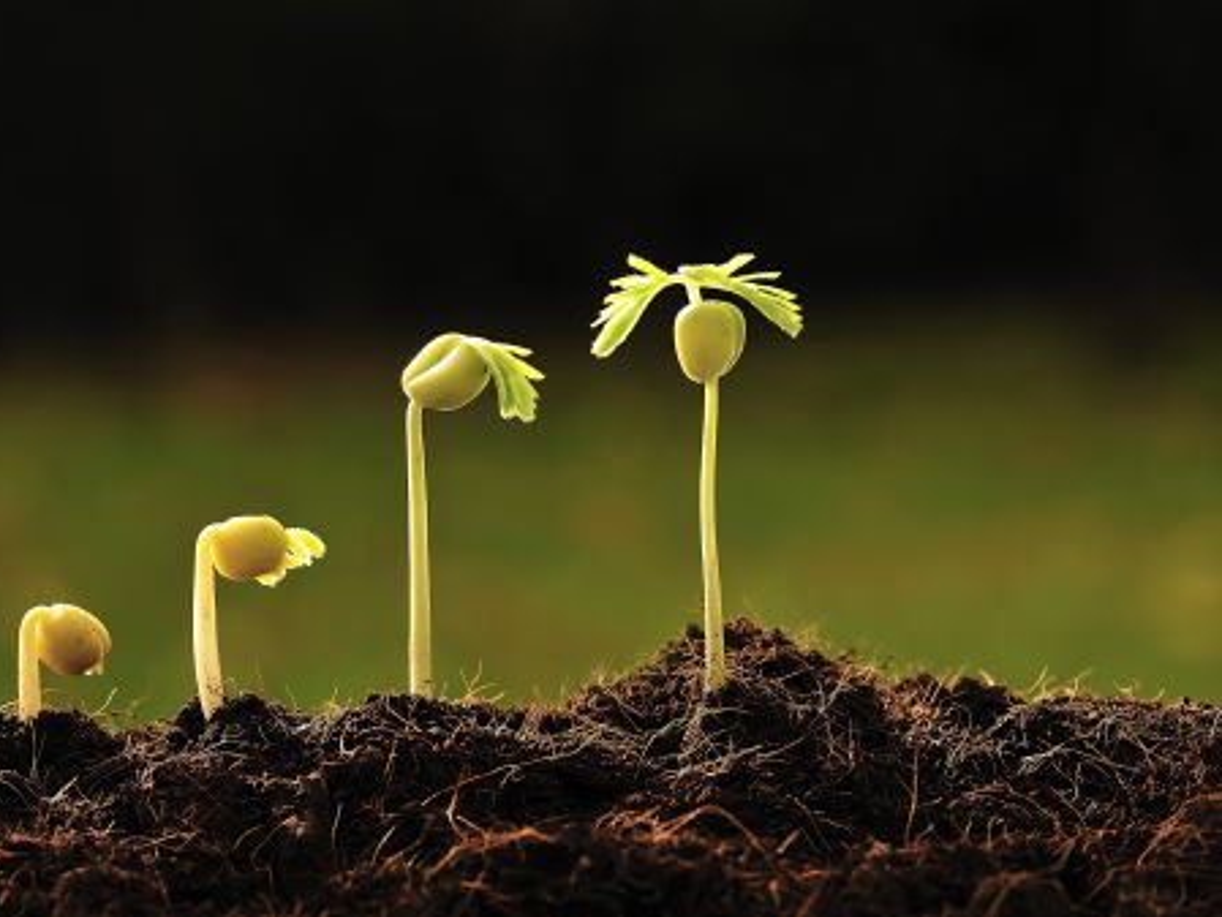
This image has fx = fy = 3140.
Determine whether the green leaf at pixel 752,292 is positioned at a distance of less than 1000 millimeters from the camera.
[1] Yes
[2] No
[1]
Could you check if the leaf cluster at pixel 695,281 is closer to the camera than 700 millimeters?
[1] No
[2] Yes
[2]
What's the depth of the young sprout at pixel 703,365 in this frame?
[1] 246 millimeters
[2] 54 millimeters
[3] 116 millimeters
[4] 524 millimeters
[4]
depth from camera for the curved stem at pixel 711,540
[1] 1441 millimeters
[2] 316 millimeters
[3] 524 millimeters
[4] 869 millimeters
[3]
